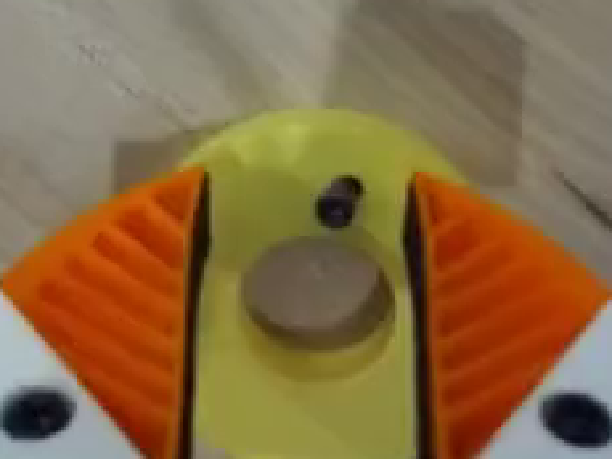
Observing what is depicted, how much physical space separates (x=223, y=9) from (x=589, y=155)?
9.0cm

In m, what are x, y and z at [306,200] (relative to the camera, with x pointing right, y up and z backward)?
(0.000, 0.007, -0.223)

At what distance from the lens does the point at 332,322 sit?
0.242 m

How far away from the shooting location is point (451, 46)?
0.217m

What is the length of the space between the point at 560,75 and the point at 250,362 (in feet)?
0.320

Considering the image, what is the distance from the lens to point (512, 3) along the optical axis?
21.3 cm

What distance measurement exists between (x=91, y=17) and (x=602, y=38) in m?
0.116

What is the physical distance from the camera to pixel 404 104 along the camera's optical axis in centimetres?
22.3

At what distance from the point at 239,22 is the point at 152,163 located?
0.040 metres

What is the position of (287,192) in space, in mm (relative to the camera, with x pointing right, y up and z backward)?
(-4, 9, -221)

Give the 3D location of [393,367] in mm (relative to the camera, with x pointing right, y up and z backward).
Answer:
(20, -32, -230)

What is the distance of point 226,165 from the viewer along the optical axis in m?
0.219

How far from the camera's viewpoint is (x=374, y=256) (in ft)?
0.745

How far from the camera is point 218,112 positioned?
0.226 m

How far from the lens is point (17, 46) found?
0.731 ft

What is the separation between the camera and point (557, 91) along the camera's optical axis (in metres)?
0.220
